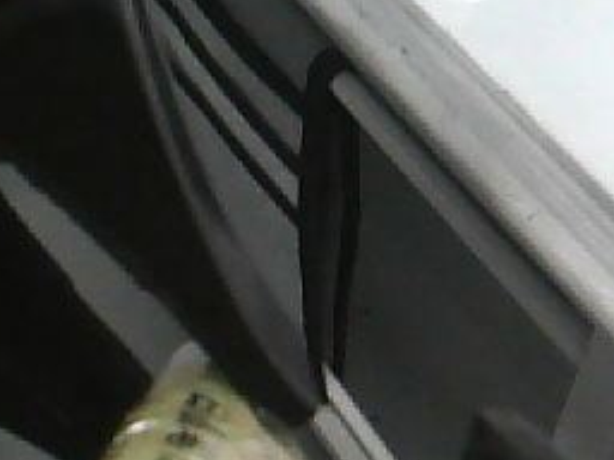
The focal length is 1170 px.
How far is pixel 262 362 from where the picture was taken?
0.148m

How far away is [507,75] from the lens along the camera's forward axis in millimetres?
271

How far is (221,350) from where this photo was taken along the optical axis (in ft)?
0.481

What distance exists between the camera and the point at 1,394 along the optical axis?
0.145m

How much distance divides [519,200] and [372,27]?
0.059m

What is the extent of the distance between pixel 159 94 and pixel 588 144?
146 millimetres

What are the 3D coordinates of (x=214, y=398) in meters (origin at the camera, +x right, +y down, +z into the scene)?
(-0.011, 0.020, 0.142)

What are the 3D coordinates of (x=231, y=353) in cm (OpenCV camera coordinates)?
(-0.9, 1.5, 14.7)

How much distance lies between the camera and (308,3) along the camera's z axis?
0.987 ft

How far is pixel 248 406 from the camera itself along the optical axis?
0.147 meters

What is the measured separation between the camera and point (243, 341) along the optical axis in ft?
0.481

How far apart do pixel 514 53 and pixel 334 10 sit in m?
0.049

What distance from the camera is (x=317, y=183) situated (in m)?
0.502

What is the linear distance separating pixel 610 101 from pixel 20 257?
0.151 metres

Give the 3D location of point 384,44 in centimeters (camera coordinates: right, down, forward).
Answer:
(1.9, -4.5, 28.6)

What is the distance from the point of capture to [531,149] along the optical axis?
0.264m
